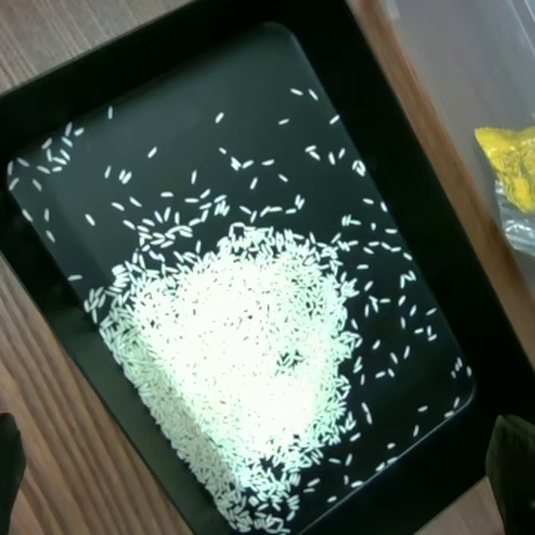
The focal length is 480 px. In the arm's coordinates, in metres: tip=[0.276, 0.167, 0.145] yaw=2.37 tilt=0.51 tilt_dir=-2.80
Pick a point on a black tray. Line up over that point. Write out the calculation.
Black tray: at (125, 69)
Going straight down, the gripper lands at: (183, 334)
Error right in the image ≈ -0.029 m
Error up in the image ≈ 0.123 m
Image right, in the arm's axes = (cos(yaw), sin(yaw)) = (cos(2.37), sin(2.37)) = (-0.717, 0.697)
Image up, in the arm's axes = (-sin(yaw), cos(yaw)) = (-0.697, -0.717)
Move = error right × image right + error up × image up = -0.029 × (-0.717, 0.697) + 0.123 × (-0.697, -0.717) = (-0.065, -0.108) m
Goal = tip + move = (0.276, 0.167) + (-0.065, -0.108) = (0.211, 0.059) m
Distance to move = √((-0.065)² + (-0.108)²) = 0.126 m
Lined up already (within 0.02 m)? 0.126 ≥ 0.02, so no
